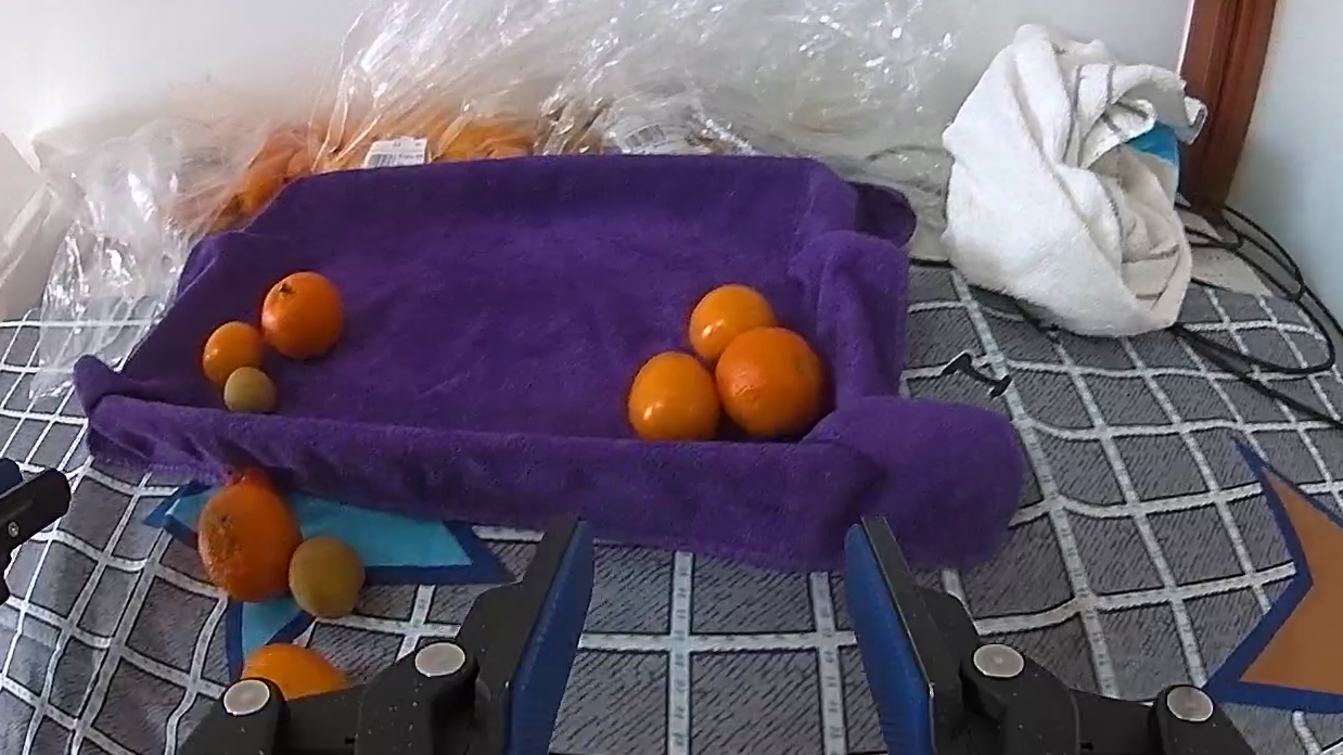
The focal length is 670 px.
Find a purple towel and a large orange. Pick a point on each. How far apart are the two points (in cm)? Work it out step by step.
Purple towel: at (509, 293), depth ~ 31.3 cm
Large orange: at (768, 371), depth ~ 22.6 cm
Offset across the image ~ 12.4 cm
Depth offset = 31.3 - 22.6 = 8.7 cm
Straight-line distance = sqrt(offset across the image**2 + depth offset**2) = sqrt(12.4**2 + 8.7**2) = 15.1 cm
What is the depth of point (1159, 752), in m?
0.056
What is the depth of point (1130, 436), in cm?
23.8
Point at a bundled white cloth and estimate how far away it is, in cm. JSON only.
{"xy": [1063, 151], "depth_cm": 27.8}
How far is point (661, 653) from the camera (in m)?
0.183
